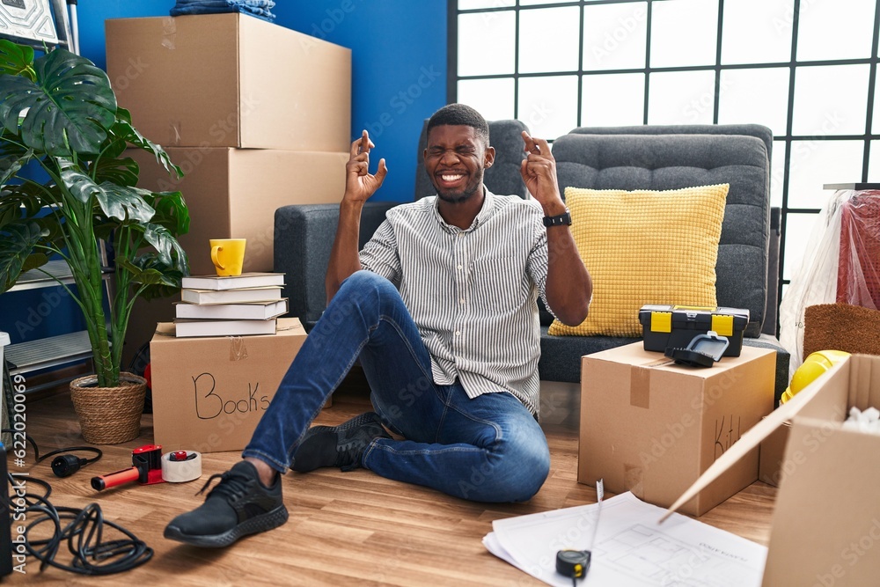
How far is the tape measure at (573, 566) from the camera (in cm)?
129.3
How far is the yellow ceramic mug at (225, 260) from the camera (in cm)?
213.5
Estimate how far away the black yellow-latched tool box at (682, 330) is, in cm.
177.9
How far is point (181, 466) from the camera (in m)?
1.779
